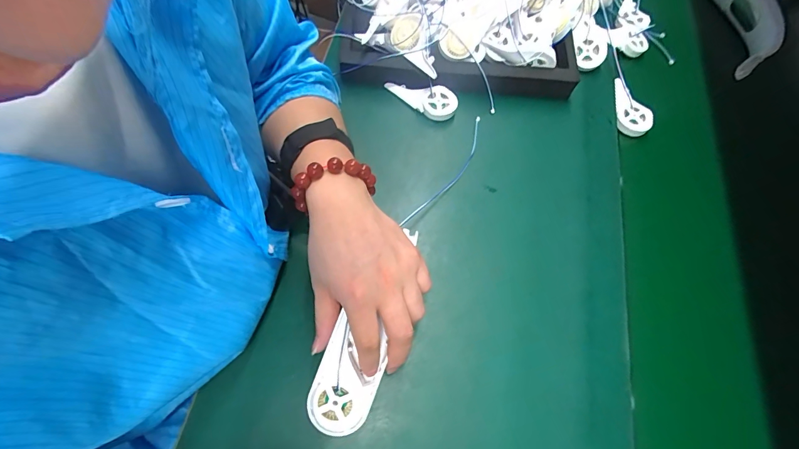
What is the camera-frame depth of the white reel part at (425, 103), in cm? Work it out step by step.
Opposite edges: (388, 82), (447, 120)
Actual size parallel to the image plane ~ 8.8 cm
Size in the image = sqrt((447 - 388)**2 + (120 - 82)**2) = 70 px
Focal length ~ 370 px
Depth = focal length * actual size / size in the image = 370 * 8.8 / 70 = 46.5 cm
